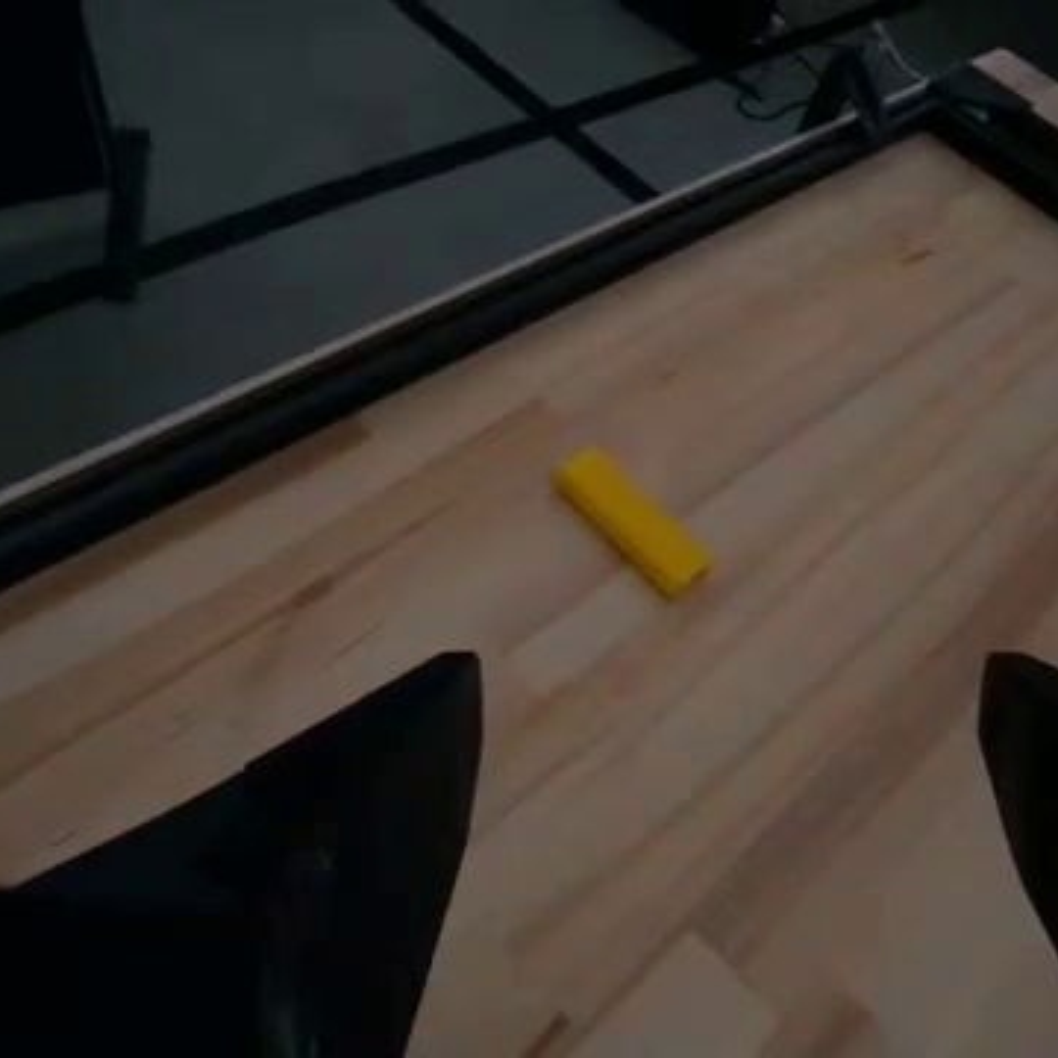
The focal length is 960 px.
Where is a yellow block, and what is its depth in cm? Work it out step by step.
Location: (615, 504)
Endpoints: (568, 459), (695, 581)
Apparent size = √((695 - 568)² + (581 - 459)²) = 176 px
Real size ≈ 7.9 cm
Distance from the camera = focal length · real size / apparent size = 960 · 7.9 / 176 = 43.1 cm
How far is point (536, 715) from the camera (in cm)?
35.9
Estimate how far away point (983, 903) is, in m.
0.36
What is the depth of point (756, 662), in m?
0.40
